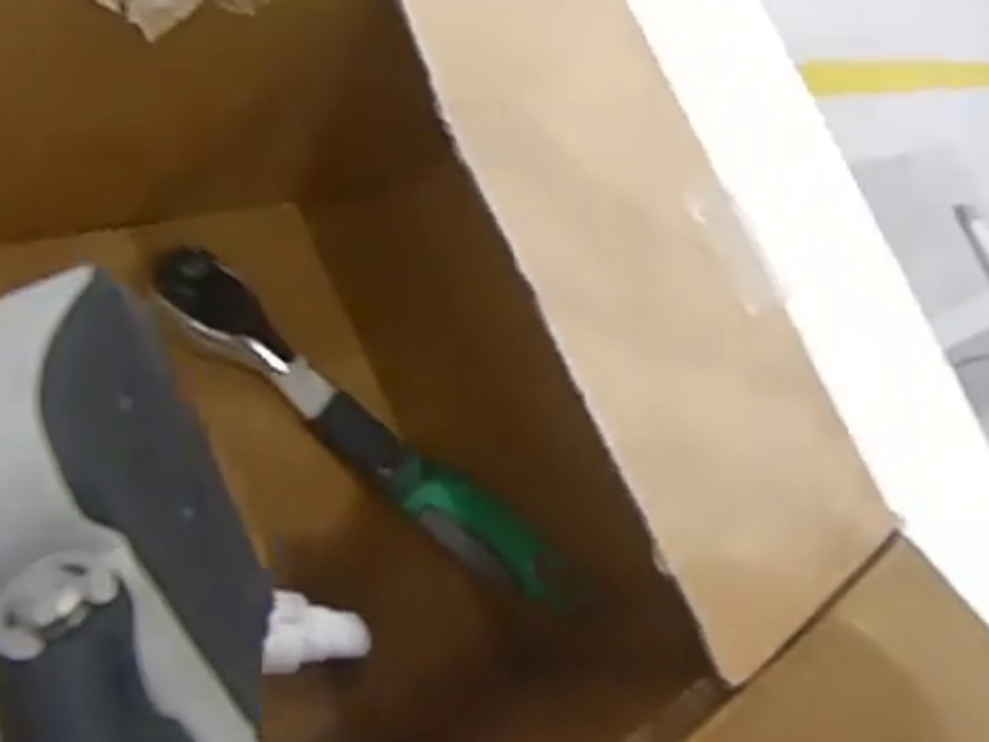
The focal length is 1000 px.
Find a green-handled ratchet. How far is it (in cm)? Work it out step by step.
Pixel: (367, 428)
Endpoints: (155, 257), (556, 597)
Size in pixels = √((556 - 155)² + (597 - 257)²) = 526 px
Real size ≈ 19.7 cm
Distance = focal length · real size / size in pixels = 1000 · 19.7 / 526 = 37.5 cm
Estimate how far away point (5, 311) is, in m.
0.10
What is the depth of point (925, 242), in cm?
241.1
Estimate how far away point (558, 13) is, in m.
0.34
